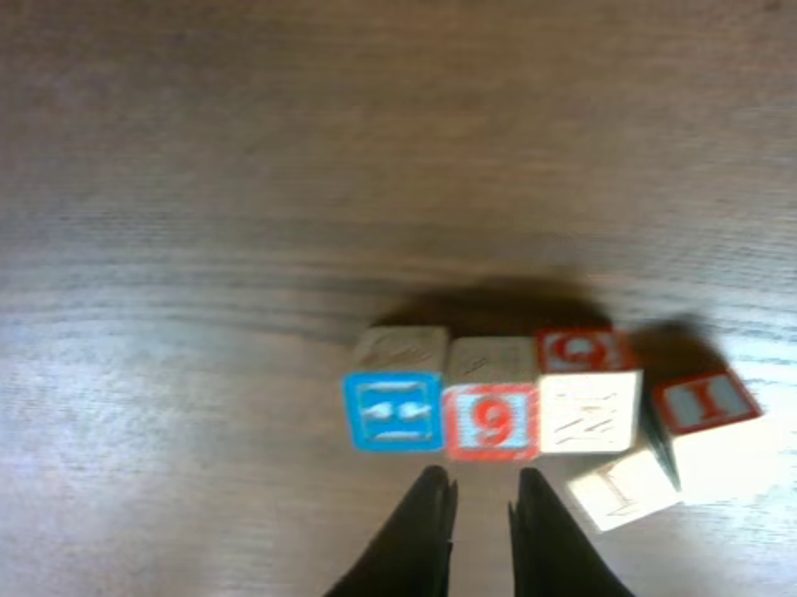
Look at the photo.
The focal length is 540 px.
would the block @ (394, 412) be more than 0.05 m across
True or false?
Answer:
False.
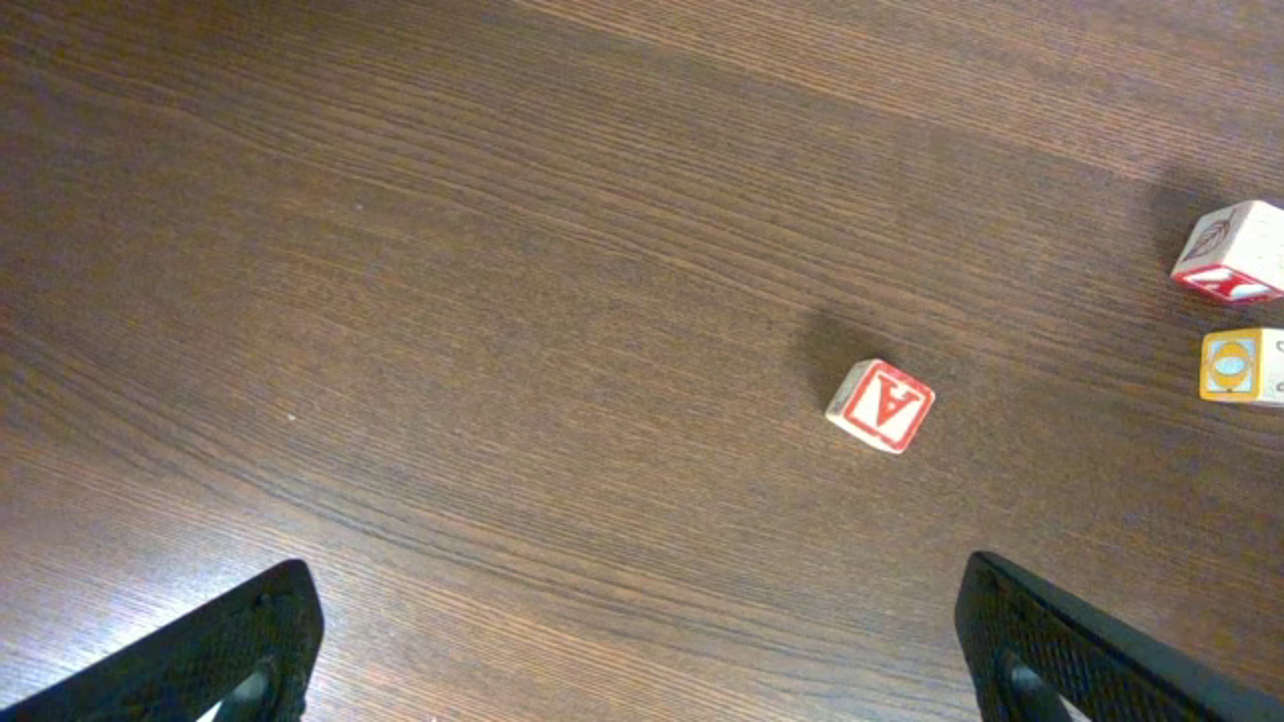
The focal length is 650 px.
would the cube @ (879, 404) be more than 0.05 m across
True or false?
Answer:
False.
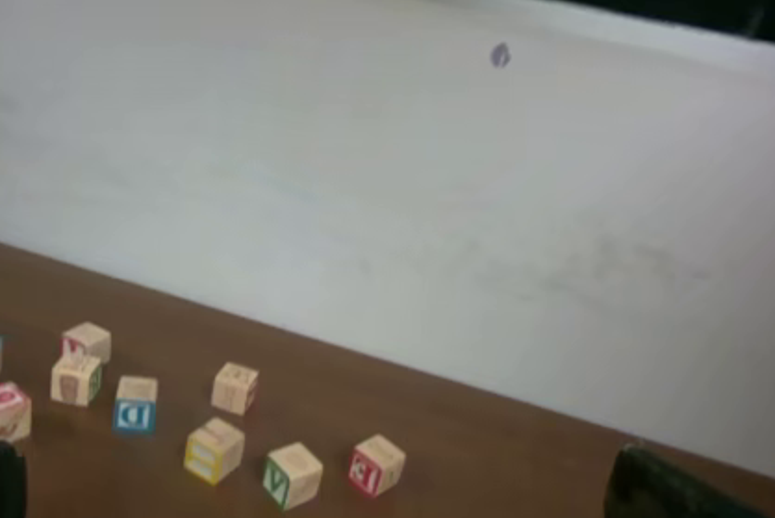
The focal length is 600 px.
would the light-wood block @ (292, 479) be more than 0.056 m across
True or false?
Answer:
False.
